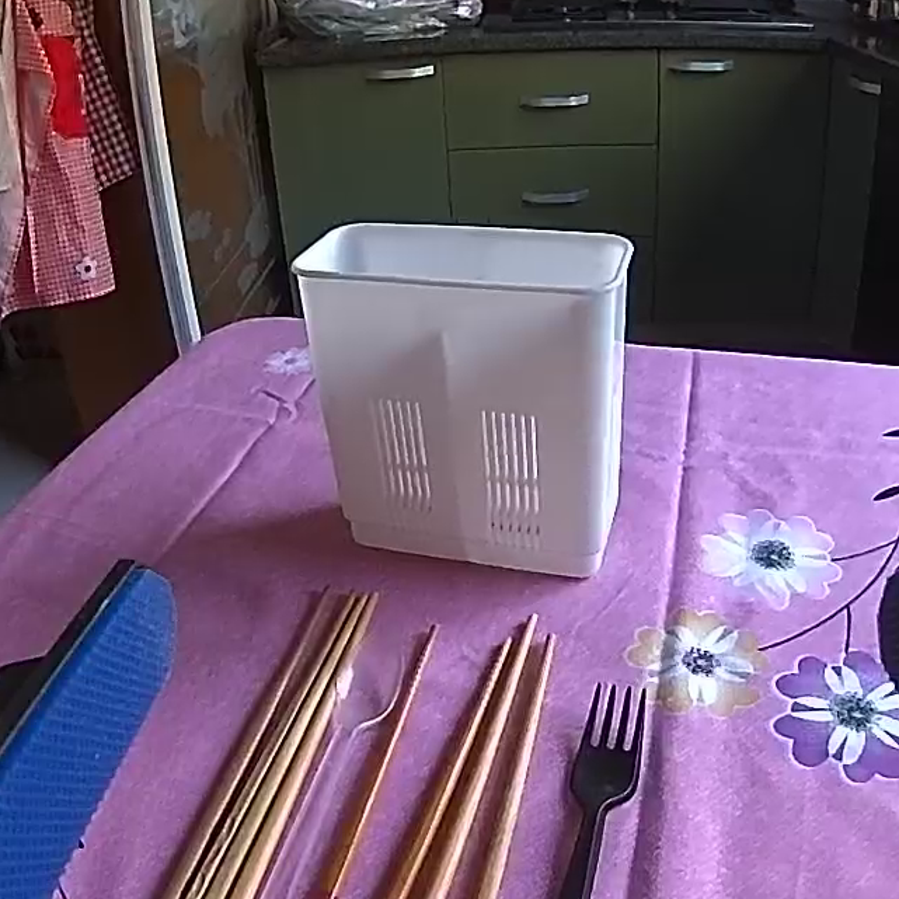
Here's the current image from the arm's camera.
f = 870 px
Q: Width across the tall white plastic utensil holder at (463, 349), please.
1) 14.0 cm
2) 8.5 cm
A: 1
Q: Distance from camera: which is greater, the dark fork at (603, 780) or the tall white plastic utensil holder at (463, 349)?
1) the tall white plastic utensil holder
2) the dark fork
A: 1
Q: Please give distance of the tall white plastic utensil holder at (463, 349) from the dark fork at (603, 780).
1) 18.7 cm
2) 11.6 cm
A: 1
